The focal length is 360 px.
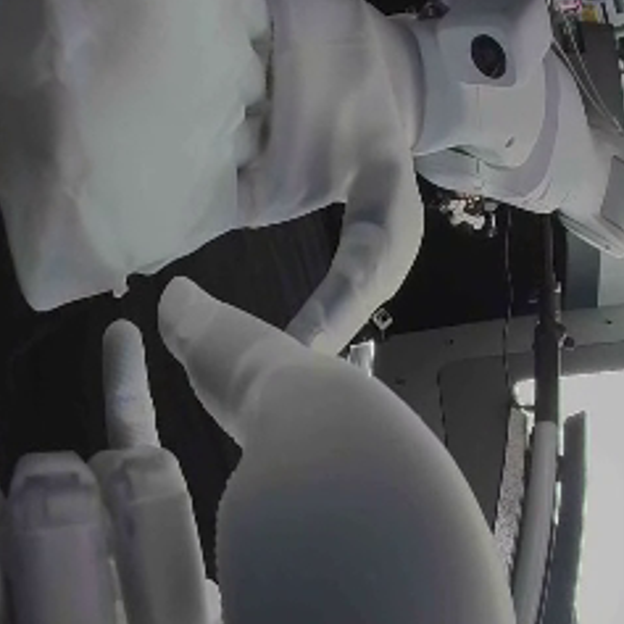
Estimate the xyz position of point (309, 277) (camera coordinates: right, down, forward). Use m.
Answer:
(-0.014, -0.163, 2.157)

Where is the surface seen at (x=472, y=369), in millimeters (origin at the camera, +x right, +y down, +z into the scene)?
(1293, 309, 2765)

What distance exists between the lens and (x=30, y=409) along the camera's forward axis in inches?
20.03

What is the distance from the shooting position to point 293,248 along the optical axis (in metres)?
1.939

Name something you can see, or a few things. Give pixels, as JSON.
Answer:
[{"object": "mask", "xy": [114, 82]}]

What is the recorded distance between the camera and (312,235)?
2.324 meters

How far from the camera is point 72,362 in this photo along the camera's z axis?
24.48 inches

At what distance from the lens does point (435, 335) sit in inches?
127.31

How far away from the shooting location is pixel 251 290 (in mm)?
1420

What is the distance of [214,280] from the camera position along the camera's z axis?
3.812 ft

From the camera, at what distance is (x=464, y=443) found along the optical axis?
7.232ft
